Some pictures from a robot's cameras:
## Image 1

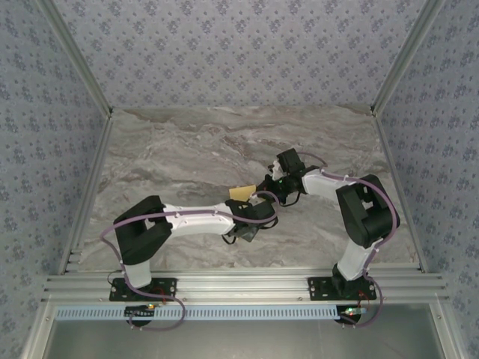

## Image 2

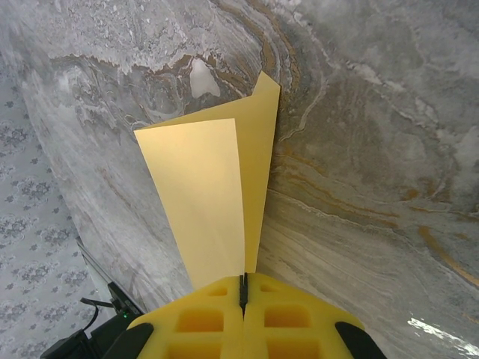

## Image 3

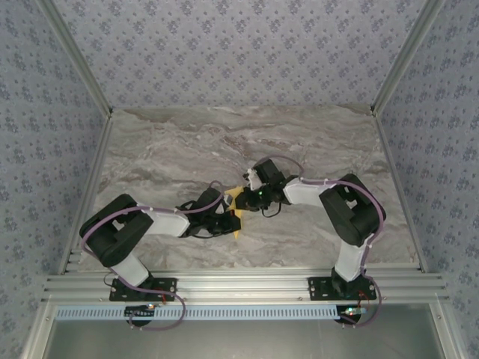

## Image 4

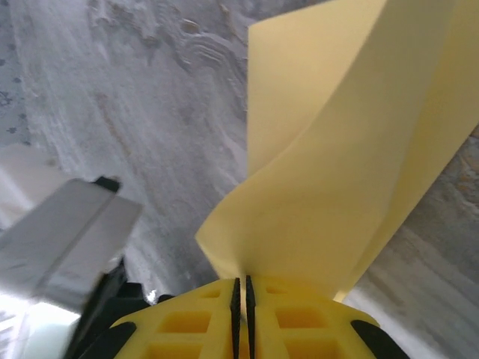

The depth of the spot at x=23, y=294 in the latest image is 2.6 inches.
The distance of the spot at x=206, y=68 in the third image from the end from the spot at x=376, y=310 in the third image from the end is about 4.8 inches.
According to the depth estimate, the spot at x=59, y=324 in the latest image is 2.9 inches from the camera.
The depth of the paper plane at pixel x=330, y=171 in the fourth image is 3.3 inches.
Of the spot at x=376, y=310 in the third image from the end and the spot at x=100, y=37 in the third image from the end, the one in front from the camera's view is the spot at x=376, y=310 in the third image from the end.
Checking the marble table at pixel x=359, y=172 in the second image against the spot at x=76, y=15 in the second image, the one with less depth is the marble table at pixel x=359, y=172 in the second image.
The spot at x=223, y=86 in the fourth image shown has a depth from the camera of 4.8 inches.
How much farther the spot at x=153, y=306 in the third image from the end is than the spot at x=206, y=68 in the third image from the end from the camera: 9.4 inches.
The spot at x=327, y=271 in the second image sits 4.8 inches from the camera.
